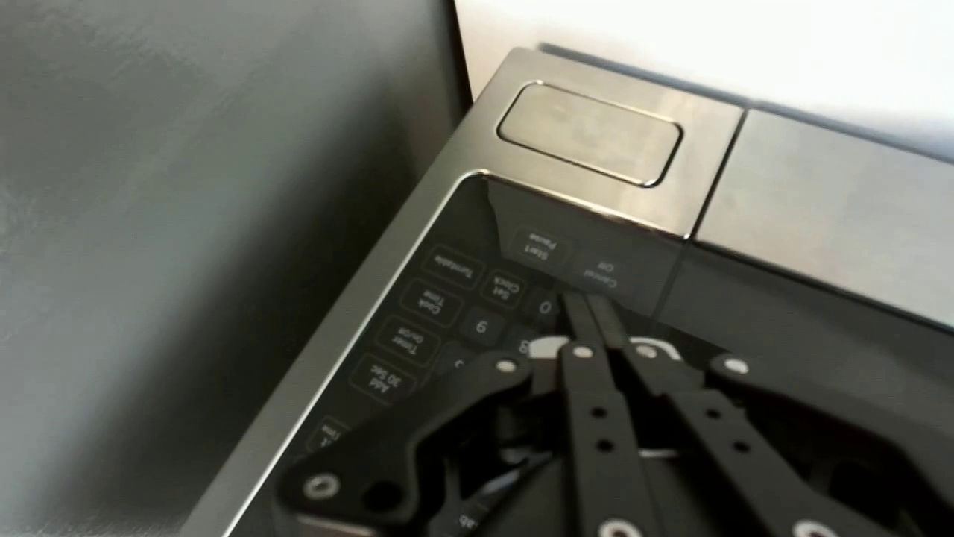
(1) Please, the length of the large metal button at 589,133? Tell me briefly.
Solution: Around 63mm, longest side.
